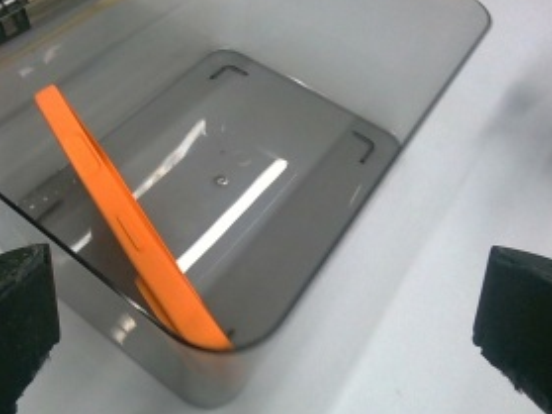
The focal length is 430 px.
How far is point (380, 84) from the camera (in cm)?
28.4
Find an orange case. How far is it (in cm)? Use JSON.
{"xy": [177, 304], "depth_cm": 14.7}
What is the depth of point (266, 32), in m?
0.314
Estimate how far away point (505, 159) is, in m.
0.301
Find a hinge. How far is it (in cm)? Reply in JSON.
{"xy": [0, 16], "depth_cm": 18.6}
